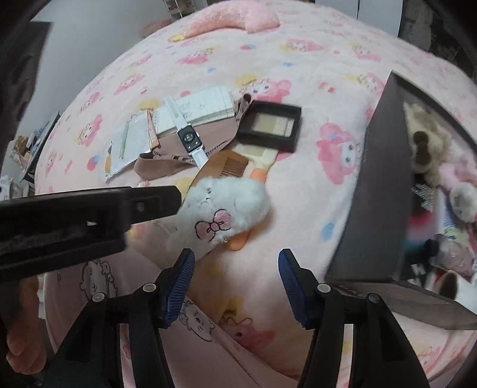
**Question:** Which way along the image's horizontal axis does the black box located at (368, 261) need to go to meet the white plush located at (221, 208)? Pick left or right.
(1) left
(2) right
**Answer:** (1)

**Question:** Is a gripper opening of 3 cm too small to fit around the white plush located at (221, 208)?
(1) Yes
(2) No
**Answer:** (1)

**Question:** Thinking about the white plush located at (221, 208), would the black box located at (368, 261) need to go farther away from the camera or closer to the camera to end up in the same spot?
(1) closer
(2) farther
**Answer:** (2)

